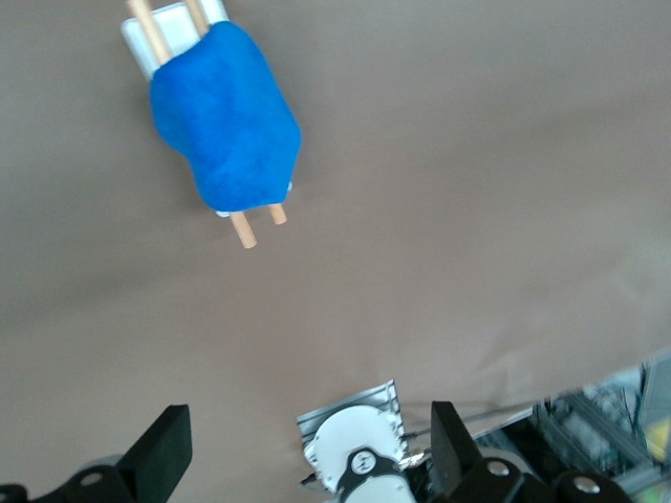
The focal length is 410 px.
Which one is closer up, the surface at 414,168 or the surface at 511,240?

the surface at 414,168

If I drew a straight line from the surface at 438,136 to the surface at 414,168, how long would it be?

about 0.056 metres

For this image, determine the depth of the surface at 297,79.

about 0.507 metres

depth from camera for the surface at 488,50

about 0.556 metres

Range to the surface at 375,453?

about 0.693 metres

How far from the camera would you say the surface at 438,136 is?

about 0.590 metres

